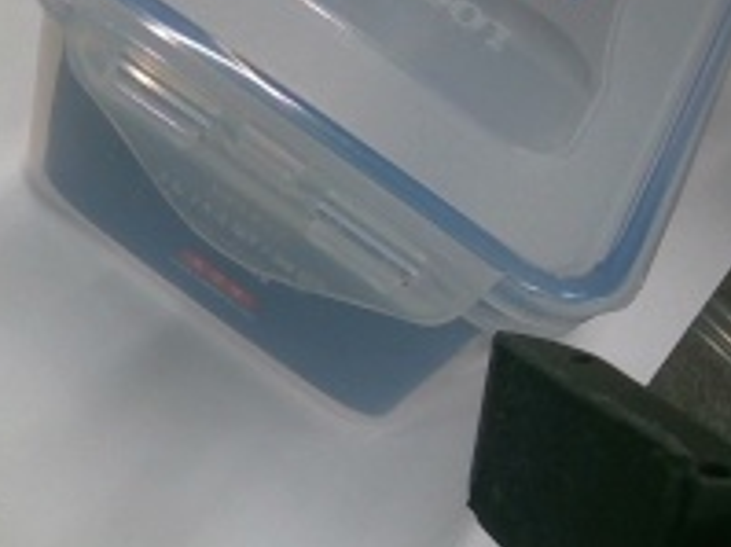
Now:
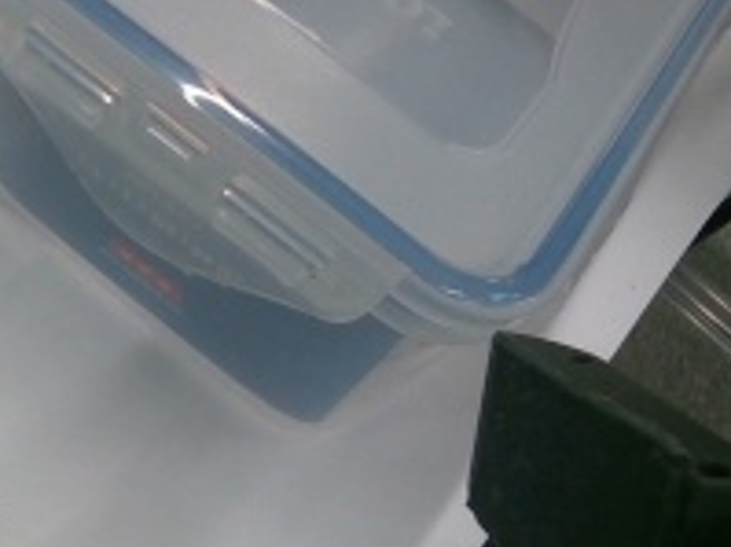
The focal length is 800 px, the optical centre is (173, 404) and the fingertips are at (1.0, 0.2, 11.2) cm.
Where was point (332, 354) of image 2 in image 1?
[401, 348]
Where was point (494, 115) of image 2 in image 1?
[558, 123]
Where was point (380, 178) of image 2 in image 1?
[464, 186]
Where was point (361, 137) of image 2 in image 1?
[443, 148]
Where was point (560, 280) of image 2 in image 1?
[630, 281]
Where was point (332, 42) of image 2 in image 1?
[415, 63]
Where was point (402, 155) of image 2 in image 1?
[483, 165]
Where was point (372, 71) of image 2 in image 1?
[451, 88]
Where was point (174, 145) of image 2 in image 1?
[269, 163]
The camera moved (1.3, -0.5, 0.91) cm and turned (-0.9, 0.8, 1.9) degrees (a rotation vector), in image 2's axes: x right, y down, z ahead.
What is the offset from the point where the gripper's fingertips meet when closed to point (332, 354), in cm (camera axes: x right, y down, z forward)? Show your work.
Match in image 1: (401, 348)
Lens distortion: small
Corrected for the turn = (401, 348) rotated by (0.9, -0.8, -1.9) degrees = (387, 328)
Shift in x = 387 − 332 = 55 px
Pixels from centre = 387 − 173 = 214 px
Depth = (focal length × move right − pixels from centre × move ahead) / shift = (800 × 1.3 − 214 × 0.91) / 55 = (1040 − 194.74) / 55 = 845.26 / 55 = 15.4 cm
Right of the camera = (x − centre x) × depth / focal length = (332 − 173) × 15.4 / 800 = 3.1 cm
Down from the camera = (y − centre y) × depth / focal length = (354 − 404) × 15.4 / 800 = -1.0 cm
Offset = (right, down, depth) − fingertips = (3.1, -1.0, 15.4) − (1.0, 0.2, 11.2) = (2.1, -1.2, 4.2) cm
If I closed now, would that point be between the fingertips? no
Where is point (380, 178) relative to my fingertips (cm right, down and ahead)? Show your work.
Match in image 1: (464, 186)
Lens distortion: small
Corrected for the turn = (464, 186) rotated by (0.9, -0.8, -1.9) degrees = (445, 164)
Shift in x = 445 − 380 = 65 px
Pixels from centre = 445 − 173 = 272 px
Depth = (focal length × move right − pixels from centre × move ahead) / shift = (800 × 1.3 − 272 × 0.91) / 65 = (1040 − 247.52) / 65 = 792.48 / 65 = 12.2 cm
Right of the camera = (x − centre x) × depth / focal length = (380 − 173) × 12.2 / 800 = 3.2 cm
Down from the camera = (y − centre y) × depth / focal length = (178 − 404) × 12.2 / 800 = -3.4 cm
Offset = (right, down, depth) − fingertips = (3.2, -3.4, 12.2) − (1.0, 0.2, 11.2) = (2.2, -3.6, 1.0) cm
If I closed now, would that point be between the fingertips? no
